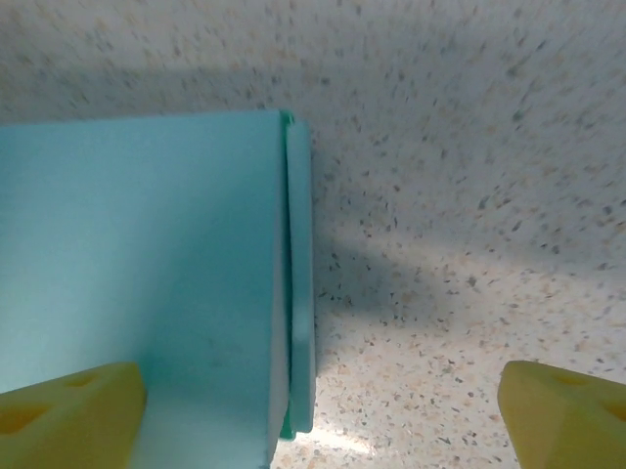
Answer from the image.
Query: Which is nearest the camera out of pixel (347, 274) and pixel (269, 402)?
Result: Pixel (269, 402)
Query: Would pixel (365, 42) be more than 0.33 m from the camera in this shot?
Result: No
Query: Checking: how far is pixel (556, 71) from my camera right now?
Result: 0.148 m
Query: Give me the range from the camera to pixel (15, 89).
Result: 0.170 m
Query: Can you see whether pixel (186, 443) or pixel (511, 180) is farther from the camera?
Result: Pixel (511, 180)
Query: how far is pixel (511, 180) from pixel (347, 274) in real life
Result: 0.075 m
